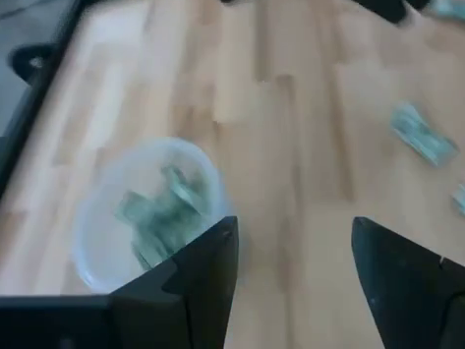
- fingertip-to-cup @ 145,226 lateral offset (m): left: 0.092
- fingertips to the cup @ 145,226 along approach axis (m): 0.093
